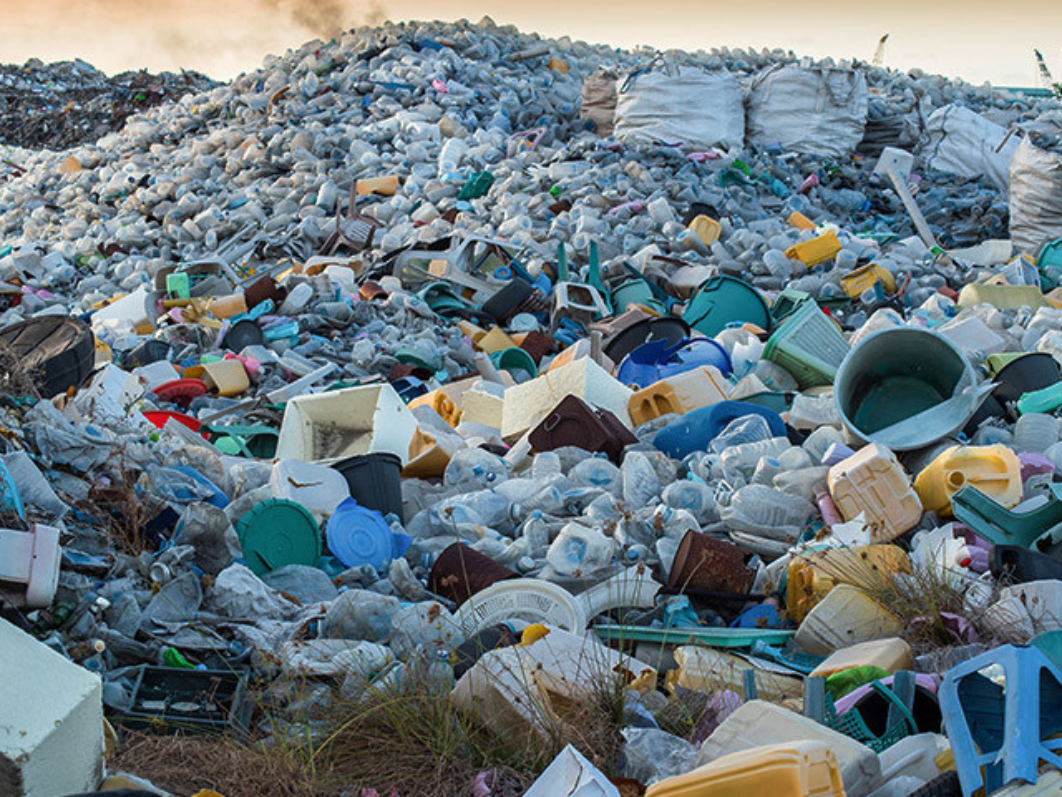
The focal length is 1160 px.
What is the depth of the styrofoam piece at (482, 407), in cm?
612.1
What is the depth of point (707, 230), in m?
9.945
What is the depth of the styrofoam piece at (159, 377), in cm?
695.7
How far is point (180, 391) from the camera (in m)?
6.754
